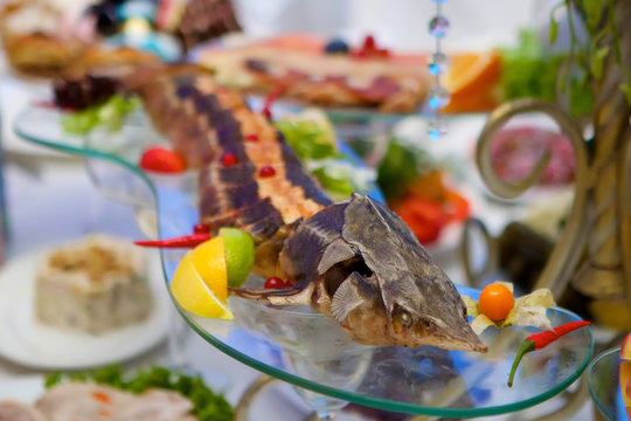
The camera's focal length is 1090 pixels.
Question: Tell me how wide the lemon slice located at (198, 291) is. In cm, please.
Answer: 4 cm.

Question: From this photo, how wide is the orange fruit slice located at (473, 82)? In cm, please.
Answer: 7 cm.

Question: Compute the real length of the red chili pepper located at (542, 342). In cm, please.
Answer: 6 cm.

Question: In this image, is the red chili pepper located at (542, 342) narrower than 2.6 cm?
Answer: Yep.

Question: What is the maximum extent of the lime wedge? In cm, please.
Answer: 4 cm.

